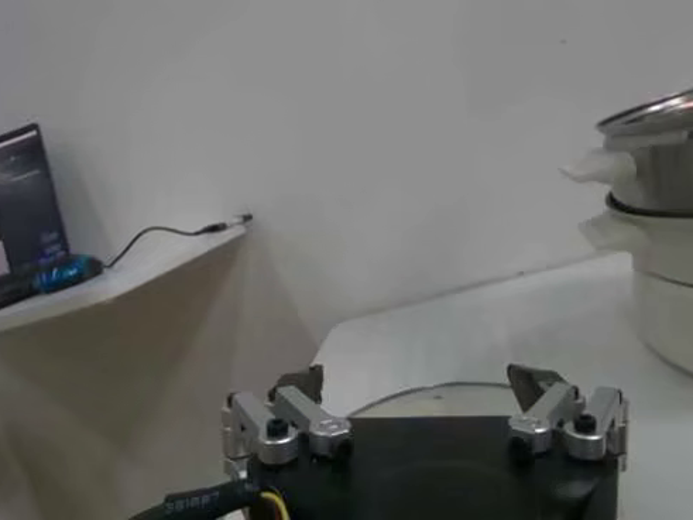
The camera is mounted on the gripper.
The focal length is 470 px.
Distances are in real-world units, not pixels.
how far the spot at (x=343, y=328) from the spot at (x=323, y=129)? about 32.1 centimeters
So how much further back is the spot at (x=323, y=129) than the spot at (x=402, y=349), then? about 13.0 centimeters
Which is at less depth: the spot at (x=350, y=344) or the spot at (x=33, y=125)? the spot at (x=350, y=344)
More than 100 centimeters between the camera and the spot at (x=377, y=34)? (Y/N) N
